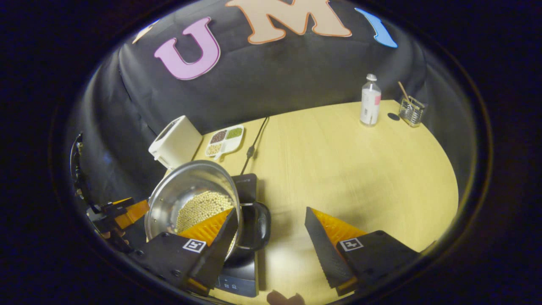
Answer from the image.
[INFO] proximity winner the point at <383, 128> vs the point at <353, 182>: the point at <353, 182>
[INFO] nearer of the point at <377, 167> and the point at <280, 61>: the point at <377, 167>
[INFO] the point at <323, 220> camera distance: 10.9 cm
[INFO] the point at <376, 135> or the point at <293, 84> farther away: the point at <293, 84>
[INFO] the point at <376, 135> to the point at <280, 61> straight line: 41.1 cm
